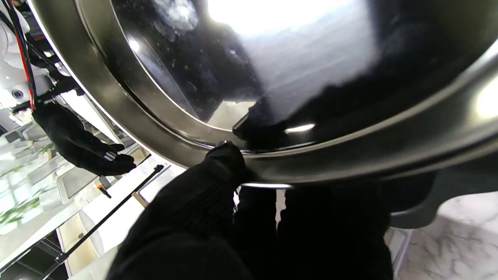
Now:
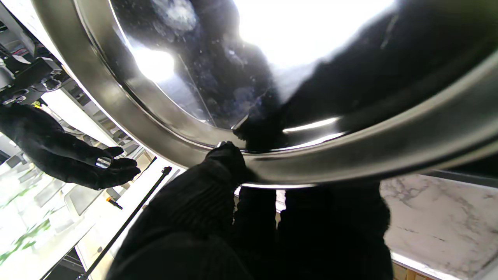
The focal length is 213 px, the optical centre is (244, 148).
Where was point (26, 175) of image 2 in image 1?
[23, 152]
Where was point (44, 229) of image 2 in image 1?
[32, 206]
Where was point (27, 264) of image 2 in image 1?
[10, 237]
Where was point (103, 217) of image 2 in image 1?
[91, 203]
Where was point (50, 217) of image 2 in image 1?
[40, 195]
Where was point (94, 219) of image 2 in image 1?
[82, 204]
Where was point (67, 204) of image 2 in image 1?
[59, 186]
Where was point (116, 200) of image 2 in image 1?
[107, 189]
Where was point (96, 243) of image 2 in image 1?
[78, 228]
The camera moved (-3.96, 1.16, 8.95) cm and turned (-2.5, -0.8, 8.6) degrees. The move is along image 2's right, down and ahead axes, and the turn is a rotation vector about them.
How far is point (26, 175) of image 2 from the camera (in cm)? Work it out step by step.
Match in image 1: (23, 152)
Lens distortion: small
Without the rotation = (23, 152) rotated by (2.5, 0.8, -8.6) degrees = (32, 175)
Parallax in x = 32 − 26 = 6 px, too small to triangulate
Estimated depth ≈ 176.5 cm
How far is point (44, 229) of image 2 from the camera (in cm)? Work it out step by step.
Match in image 1: (32, 206)
Lens distortion: small
Without the rotation = (32, 206) rotated by (2.5, 0.8, -8.6) degrees = (51, 225)
Parallax in x = 51 − 44 = 7 px, too small to triangulate
Estimated depth ≈ 130.4 cm
